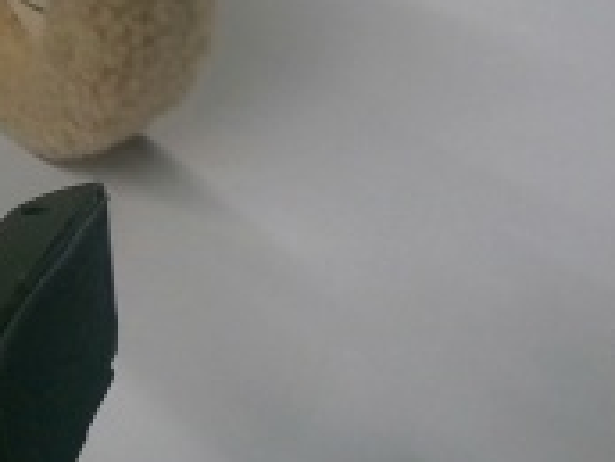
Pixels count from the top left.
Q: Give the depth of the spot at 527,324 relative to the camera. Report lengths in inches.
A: 7
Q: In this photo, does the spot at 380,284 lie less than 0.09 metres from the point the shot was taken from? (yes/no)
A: No.
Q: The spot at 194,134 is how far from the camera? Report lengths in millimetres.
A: 214
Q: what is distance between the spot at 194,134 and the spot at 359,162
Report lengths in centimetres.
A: 5
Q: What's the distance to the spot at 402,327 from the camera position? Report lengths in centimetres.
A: 17
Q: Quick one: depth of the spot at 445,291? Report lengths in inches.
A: 7
